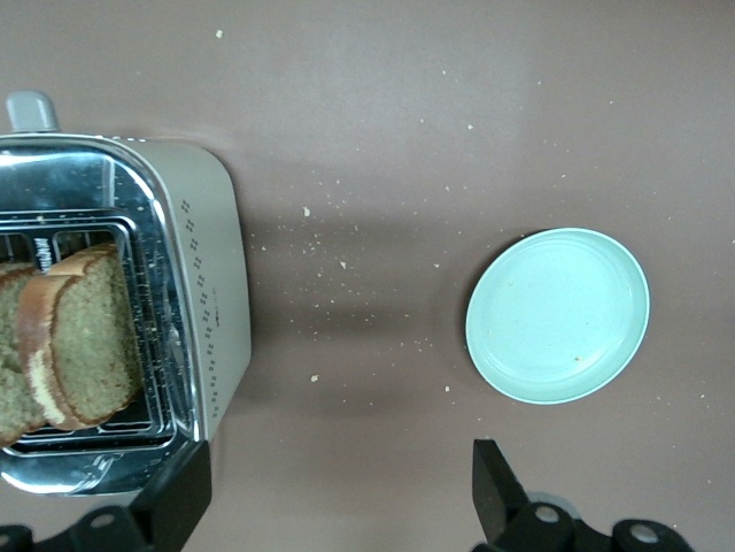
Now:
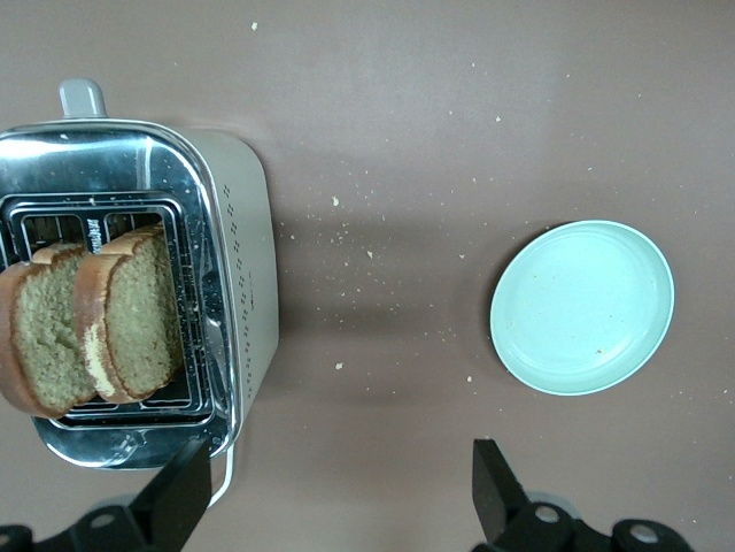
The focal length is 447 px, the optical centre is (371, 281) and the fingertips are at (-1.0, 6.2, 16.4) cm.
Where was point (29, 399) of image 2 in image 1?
out of view
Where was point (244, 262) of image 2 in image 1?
[207, 278]
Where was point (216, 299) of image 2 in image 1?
[174, 319]
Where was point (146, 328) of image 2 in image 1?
[100, 350]
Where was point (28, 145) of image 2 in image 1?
out of view
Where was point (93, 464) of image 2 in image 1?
[50, 489]
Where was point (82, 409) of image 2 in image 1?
[35, 435]
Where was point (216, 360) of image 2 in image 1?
[177, 381]
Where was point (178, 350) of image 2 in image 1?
[138, 370]
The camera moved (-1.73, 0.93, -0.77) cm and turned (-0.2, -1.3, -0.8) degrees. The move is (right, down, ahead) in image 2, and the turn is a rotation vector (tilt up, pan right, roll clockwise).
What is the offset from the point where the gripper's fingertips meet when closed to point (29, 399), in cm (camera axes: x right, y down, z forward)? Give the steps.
Match in image 1: out of view, so can't triangulate
Estimated depth ≈ 26.2 cm
Right of the camera ≈ -20.3 cm
Down from the camera ≈ 7.0 cm
Offset = (right, down, depth) - fingertips = (-20.3, 7.0, 26.2) - (-1.0, 6.2, 16.4) = (-19.3, 0.8, 9.8) cm
If I closed now, would that point be between the fingertips? no
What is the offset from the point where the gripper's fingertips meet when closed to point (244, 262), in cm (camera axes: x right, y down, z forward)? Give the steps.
Match in image 1: (207, 278)
Lens distortion: small
With the camera's turn undone = (207, 278) rotated by (0.2, 1.3, 0.8) degrees = (218, 274)
Shift in x = 218 - 244 = -26 px
Pixels from centre = 218 - 371 = -153 px
Depth = (focal length × move right - pixels from centre × move ahead) / shift = (447 × (-1.73) - (-153) × (-0.77)) / (-26) = (-773.31 - 117.81) / (-26) = -891.12 / (-26) = 34.3 cm
Right of the camera = (x - centre x) × depth / focal length = (244 - 371) × 34.3 / 447 = -9.7 cm
Down from the camera = (y - centre y) × depth / focal length = (262 - 281) × 34.3 / 447 = -1.5 cm
Offset = (right, down, depth) - fingertips = (-9.7, -1.5, 34.3) - (-1.0, 6.2, 16.4) = (-8.7, -7.7, 17.9) cm
If I closed now, would that point be between the fingertips? no
